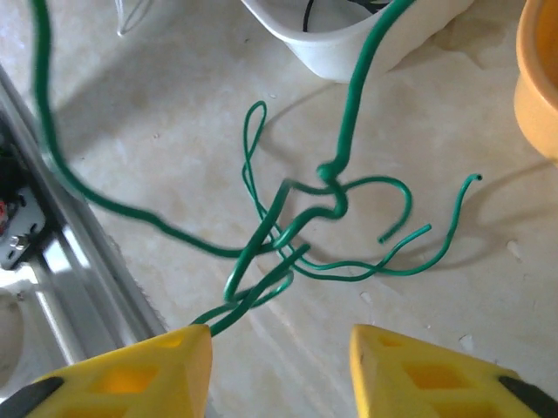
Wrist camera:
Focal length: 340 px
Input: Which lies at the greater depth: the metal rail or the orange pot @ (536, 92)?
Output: The metal rail.
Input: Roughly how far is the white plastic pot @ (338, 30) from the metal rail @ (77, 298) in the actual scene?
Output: 29.5cm.
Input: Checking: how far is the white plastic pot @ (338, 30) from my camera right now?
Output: 23.7cm.
